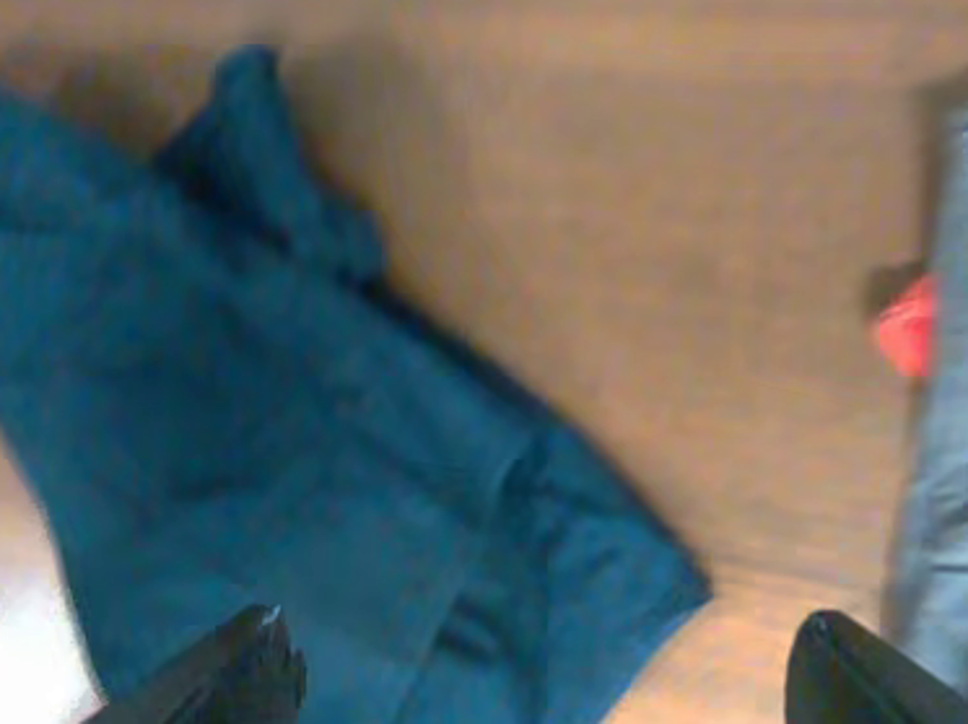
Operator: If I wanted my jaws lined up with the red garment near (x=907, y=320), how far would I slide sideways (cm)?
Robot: Estimate: 17.7 cm right.
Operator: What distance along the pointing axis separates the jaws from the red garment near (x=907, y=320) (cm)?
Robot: 30.7 cm ahead.
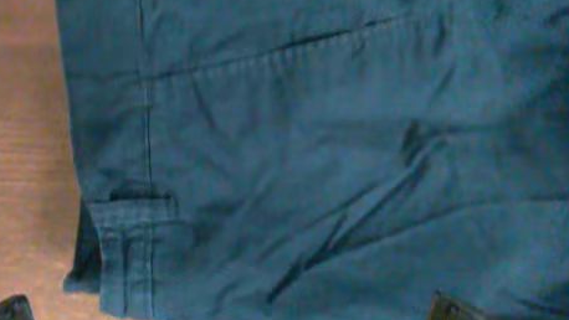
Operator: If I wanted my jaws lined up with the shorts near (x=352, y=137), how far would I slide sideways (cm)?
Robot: Estimate: 8.1 cm right.
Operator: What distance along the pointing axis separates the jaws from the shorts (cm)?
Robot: 19.0 cm ahead.
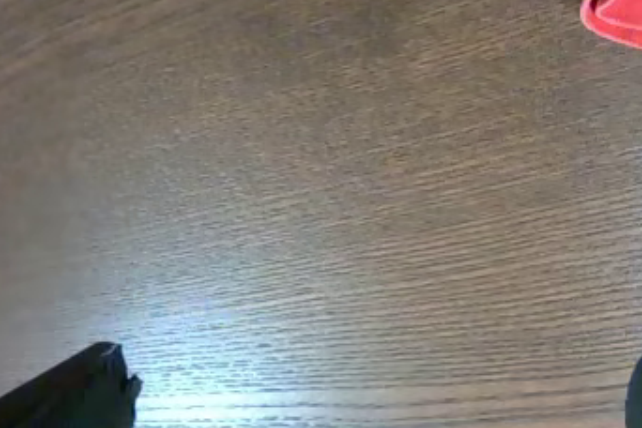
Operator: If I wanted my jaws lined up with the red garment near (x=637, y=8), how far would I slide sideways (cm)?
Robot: Estimate: 6.4 cm right.
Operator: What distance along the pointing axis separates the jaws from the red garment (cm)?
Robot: 8.2 cm ahead.
